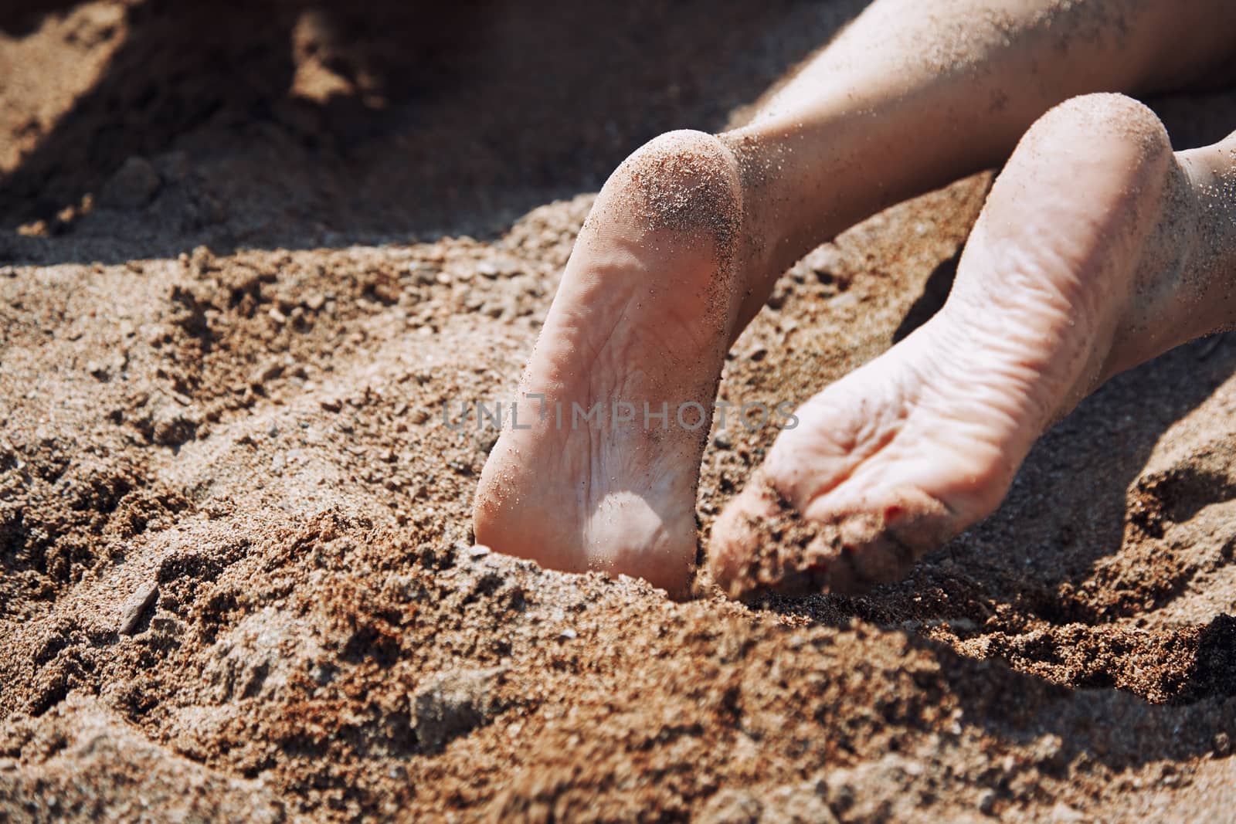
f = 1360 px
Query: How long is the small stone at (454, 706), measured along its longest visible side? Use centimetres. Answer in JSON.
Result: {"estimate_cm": 4.0}
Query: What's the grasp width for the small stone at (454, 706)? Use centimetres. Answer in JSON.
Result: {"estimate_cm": 2.4}
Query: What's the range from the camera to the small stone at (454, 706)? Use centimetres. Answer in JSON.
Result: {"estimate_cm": 49.3}
